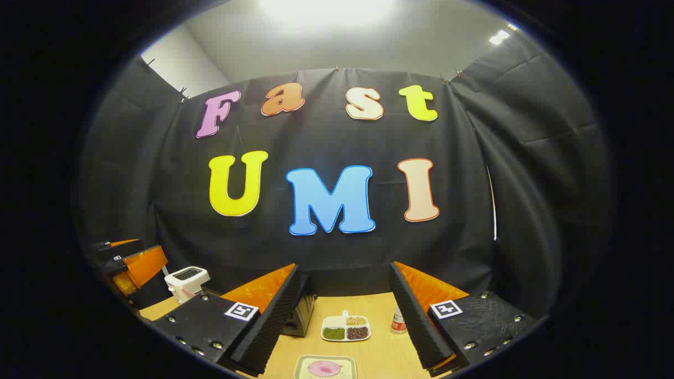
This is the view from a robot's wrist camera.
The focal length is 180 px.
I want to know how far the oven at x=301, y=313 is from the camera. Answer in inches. 15.2in
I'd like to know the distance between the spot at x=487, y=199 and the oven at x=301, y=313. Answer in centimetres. 94.7cm
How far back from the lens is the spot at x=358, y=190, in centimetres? 70.6cm
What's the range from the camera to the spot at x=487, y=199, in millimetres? 642mm
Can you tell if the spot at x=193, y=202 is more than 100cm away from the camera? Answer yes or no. no
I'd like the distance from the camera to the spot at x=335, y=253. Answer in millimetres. 672mm
